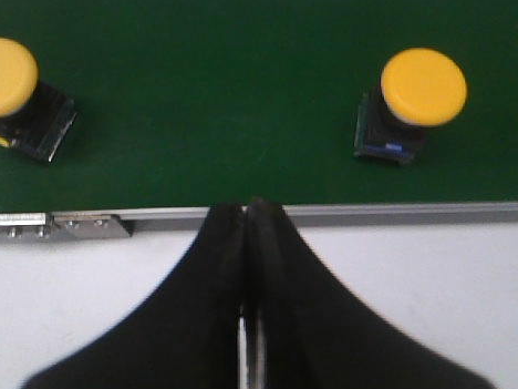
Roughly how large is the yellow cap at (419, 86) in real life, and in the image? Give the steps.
Actual span ≈ 3.8 cm
Edges: (382, 86), (466, 86)
Apparent span = 466 - 382 = 84 px
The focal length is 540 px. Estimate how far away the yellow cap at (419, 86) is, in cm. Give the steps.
Distance = focal length × actual span / apparent span = 540 × 3.8 / 84 = 24.4 cm
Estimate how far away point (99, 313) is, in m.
0.338
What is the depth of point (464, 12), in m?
0.344
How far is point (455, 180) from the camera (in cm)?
30.5
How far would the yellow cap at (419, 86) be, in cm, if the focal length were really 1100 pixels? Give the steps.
Distance = focal length × actual span / apparent span = 1100 × 3.8 / 84 = 49.8 cm
